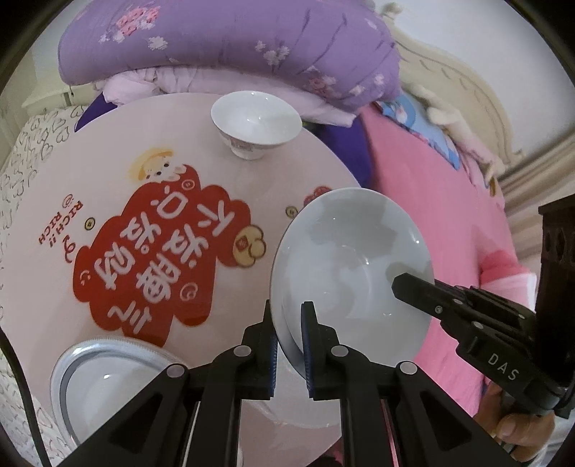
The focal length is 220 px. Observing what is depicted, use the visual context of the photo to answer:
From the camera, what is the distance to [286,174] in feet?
1.20

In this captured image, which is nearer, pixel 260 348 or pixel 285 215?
pixel 260 348

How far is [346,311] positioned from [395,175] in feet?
2.53

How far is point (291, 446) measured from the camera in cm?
21.1

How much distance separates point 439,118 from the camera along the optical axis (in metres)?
0.93

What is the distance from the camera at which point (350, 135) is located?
762mm

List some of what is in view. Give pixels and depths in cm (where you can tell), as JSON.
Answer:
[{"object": "round pink table", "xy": [180, 119], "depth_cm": 33.9}, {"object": "white footed bowl", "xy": [257, 119], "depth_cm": 32.9}, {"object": "folded purple quilt", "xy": [230, 40]}, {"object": "pale blue-white deep plate", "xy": [352, 259], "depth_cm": 17.6}]

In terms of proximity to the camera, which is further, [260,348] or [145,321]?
[145,321]

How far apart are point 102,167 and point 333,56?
0.59m

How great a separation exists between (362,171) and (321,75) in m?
0.34

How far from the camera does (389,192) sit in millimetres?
721

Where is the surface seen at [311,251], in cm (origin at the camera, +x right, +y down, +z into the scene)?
(1.6, 0.1, 16.0)

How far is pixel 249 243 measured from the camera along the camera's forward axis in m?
0.30

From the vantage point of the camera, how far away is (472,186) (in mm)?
1151

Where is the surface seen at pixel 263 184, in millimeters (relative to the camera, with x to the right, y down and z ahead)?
(-35, -98, 345)

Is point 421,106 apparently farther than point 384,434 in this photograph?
Yes

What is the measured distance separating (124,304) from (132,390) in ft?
0.34

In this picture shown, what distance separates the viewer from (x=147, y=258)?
0.25m
